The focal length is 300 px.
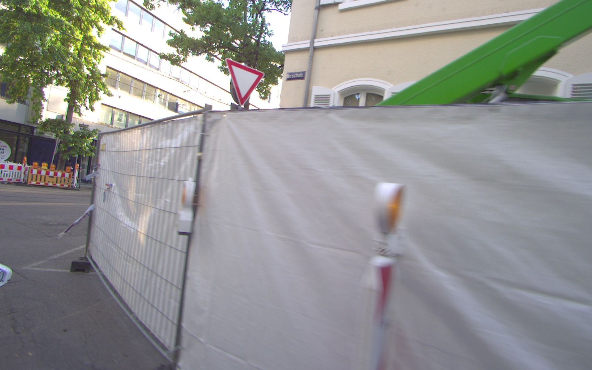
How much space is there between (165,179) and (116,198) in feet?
5.49

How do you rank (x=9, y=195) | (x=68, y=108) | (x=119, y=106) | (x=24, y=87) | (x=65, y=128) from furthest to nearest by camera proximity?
(x=119, y=106)
(x=68, y=108)
(x=65, y=128)
(x=24, y=87)
(x=9, y=195)

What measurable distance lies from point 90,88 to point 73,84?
1.26m

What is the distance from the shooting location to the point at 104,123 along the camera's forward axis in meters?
26.4

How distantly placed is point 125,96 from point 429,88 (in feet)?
102

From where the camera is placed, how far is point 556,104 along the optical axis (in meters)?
1.16

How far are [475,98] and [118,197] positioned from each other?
13.1 ft

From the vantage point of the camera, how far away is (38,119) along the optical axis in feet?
60.1

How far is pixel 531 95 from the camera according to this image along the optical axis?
3.80 feet

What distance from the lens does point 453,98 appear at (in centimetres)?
134

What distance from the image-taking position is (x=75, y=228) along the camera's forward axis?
25.3 feet

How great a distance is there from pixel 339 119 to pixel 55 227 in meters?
8.58

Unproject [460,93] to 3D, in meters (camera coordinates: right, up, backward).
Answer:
(0.70, 0.41, -1.30)

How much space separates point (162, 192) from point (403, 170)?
87.5 inches

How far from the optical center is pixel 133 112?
27811 millimetres

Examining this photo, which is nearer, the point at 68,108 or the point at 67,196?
the point at 67,196

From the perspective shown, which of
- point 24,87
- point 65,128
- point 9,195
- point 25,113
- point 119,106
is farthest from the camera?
point 119,106

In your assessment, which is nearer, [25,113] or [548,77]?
[548,77]

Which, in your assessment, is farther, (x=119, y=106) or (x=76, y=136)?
(x=119, y=106)

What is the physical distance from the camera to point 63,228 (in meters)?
7.57

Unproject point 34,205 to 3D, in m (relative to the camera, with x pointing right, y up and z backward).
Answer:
(-9.28, -0.40, -10.72)

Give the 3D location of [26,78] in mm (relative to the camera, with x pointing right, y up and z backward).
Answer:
(-16366, 6671, -18356)

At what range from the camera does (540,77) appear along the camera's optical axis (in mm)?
1160
